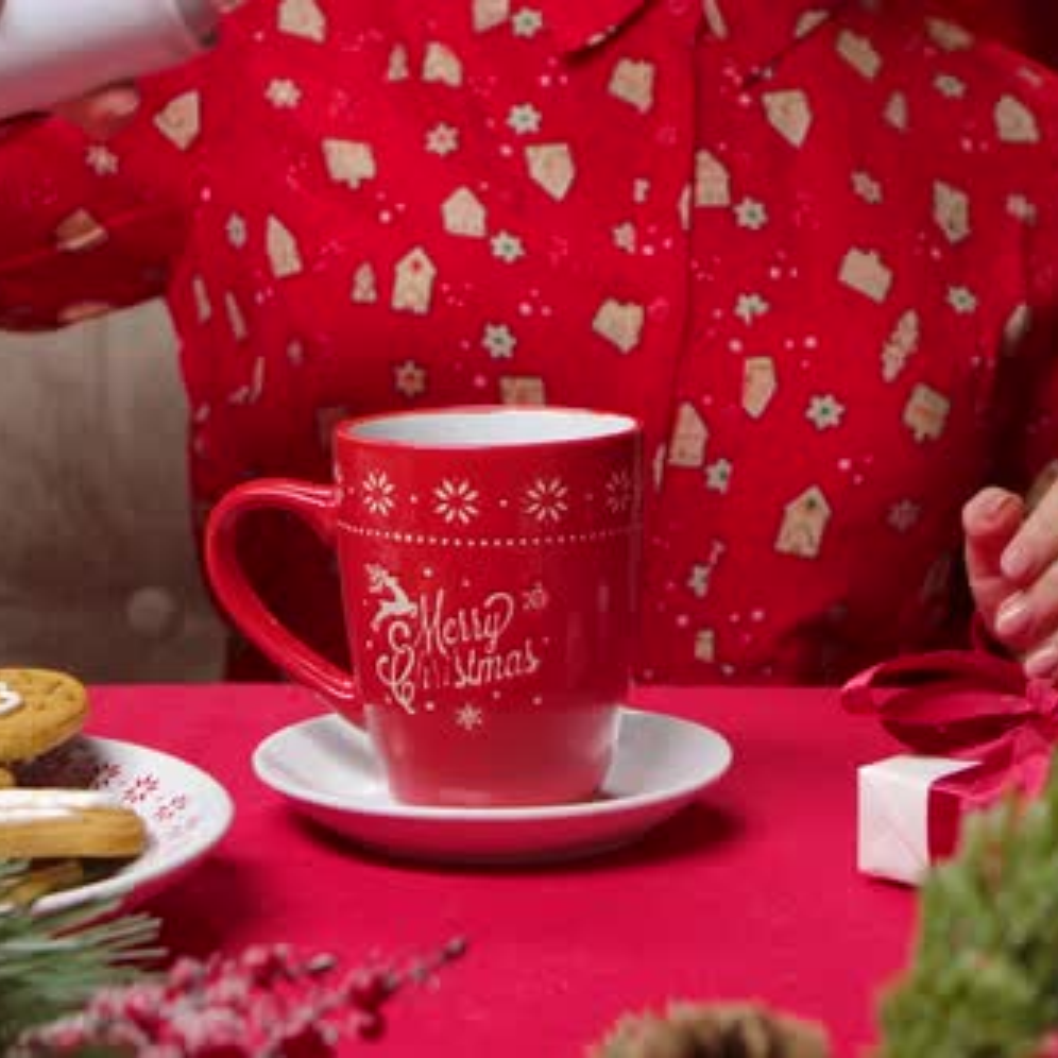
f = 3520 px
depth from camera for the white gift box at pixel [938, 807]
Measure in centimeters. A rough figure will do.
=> 99 cm
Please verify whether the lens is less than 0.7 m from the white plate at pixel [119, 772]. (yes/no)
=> No
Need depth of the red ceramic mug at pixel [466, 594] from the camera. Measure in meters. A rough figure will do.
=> 1.02 m
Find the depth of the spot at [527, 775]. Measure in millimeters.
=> 1044 mm
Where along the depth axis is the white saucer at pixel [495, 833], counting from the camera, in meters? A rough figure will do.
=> 1.01 m
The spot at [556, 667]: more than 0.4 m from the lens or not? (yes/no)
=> Yes
